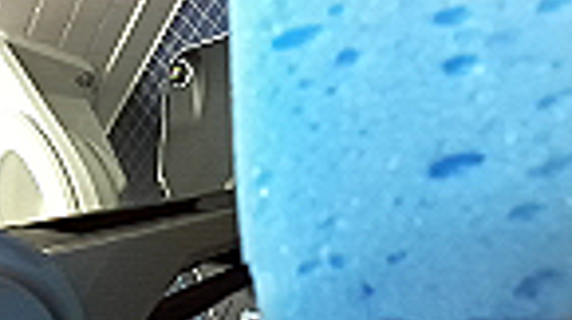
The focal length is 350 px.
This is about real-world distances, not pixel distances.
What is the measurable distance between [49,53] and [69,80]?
0.077 metres

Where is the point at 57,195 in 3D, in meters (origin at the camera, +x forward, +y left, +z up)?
(0.659, 0.443, -0.069)

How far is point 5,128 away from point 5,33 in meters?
0.237

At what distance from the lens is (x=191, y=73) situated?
25.28 inches

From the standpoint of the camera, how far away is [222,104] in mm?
599

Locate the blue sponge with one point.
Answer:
(424,156)

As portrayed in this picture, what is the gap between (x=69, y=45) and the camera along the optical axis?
2.904 ft

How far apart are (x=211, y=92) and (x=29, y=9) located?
1.733 feet

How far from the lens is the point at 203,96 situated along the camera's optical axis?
0.625 m

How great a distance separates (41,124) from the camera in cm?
70.1

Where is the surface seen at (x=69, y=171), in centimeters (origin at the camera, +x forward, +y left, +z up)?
(68.0, 43.3, -2.4)

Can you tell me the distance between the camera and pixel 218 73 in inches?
24.15

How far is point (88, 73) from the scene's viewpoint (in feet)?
3.059

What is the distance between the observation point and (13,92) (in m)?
0.730

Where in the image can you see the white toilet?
(21, 163)

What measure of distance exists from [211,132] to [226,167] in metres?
0.074
